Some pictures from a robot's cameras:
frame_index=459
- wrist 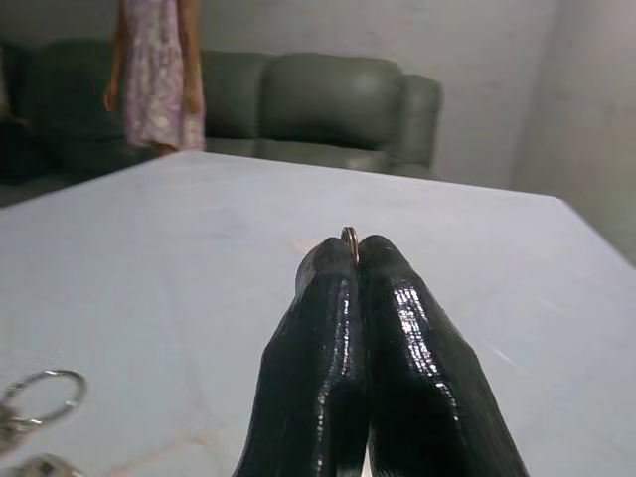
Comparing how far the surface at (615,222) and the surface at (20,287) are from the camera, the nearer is the surface at (20,287).
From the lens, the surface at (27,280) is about 33.7 cm away.
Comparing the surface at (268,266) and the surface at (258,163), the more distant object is the surface at (258,163).
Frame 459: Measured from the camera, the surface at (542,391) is 26.6 cm away.
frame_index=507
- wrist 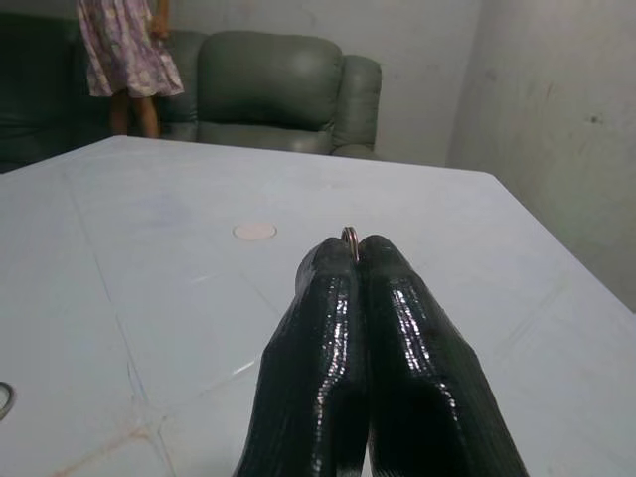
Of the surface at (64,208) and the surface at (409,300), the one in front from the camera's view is the surface at (409,300).
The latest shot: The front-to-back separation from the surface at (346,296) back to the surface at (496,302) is 28.9 cm.
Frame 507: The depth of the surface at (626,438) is 23.5 cm.
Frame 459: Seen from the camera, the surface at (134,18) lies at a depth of 122.2 cm.
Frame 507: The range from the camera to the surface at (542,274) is 41.6 cm.
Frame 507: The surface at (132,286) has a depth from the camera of 33.2 cm.
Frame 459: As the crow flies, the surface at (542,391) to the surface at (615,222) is 83.2 cm.
